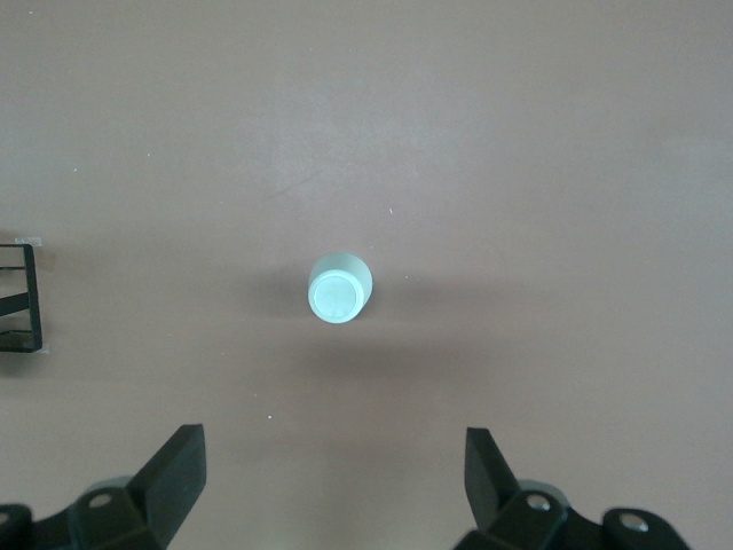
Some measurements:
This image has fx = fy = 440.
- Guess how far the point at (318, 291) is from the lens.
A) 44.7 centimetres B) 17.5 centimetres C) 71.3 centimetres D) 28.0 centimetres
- A) 44.7 centimetres
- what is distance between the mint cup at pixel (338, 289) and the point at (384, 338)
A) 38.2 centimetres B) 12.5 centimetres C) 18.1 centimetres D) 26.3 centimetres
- B) 12.5 centimetres
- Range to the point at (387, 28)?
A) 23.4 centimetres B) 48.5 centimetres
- B) 48.5 centimetres
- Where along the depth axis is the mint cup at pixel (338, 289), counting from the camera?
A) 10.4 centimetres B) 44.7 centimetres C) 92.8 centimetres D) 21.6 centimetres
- B) 44.7 centimetres
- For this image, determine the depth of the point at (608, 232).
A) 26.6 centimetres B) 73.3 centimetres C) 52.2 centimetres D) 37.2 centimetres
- C) 52.2 centimetres
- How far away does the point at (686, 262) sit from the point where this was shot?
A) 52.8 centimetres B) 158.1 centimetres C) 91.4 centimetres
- A) 52.8 centimetres
